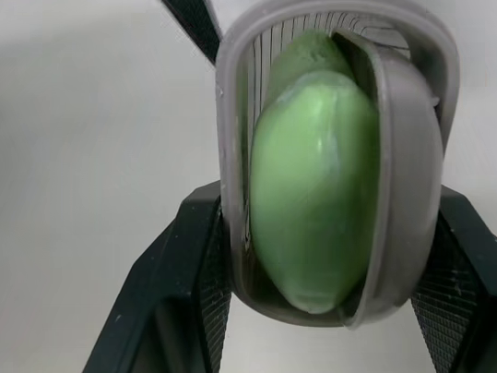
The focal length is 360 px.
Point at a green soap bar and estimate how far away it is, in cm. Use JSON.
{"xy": [311, 179], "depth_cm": 5.8}
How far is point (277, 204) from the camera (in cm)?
6.1
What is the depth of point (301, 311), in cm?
7.1
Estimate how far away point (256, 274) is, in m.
0.075
